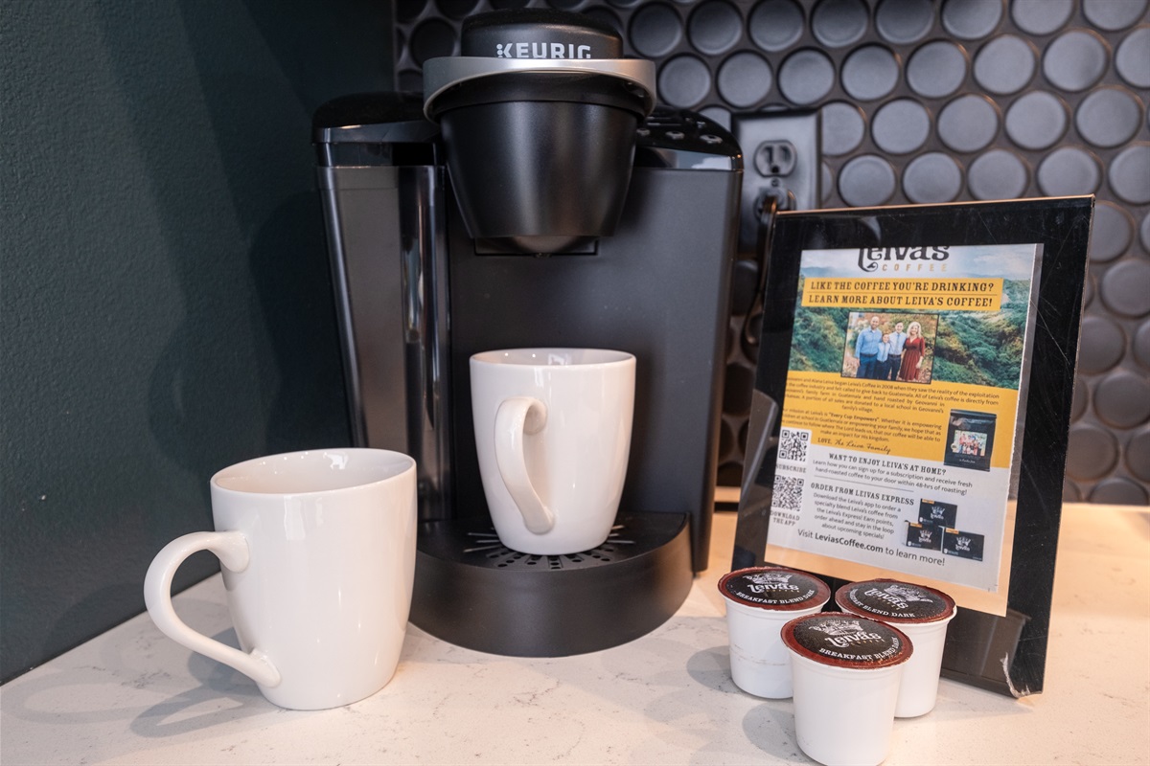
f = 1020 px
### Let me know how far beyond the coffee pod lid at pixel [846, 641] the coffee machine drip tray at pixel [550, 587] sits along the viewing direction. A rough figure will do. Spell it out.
Seventy-three millimetres.

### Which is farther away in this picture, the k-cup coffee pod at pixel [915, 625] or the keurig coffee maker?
The keurig coffee maker.

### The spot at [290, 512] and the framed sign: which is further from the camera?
The framed sign.

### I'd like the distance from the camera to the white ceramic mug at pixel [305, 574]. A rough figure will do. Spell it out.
Four hundred millimetres.

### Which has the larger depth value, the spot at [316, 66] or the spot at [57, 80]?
The spot at [316, 66].

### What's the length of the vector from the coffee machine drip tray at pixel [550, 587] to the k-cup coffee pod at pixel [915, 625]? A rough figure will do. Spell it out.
One hundred fifty-four millimetres.

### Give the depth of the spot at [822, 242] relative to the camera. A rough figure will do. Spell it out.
Four hundred ninety-five millimetres.

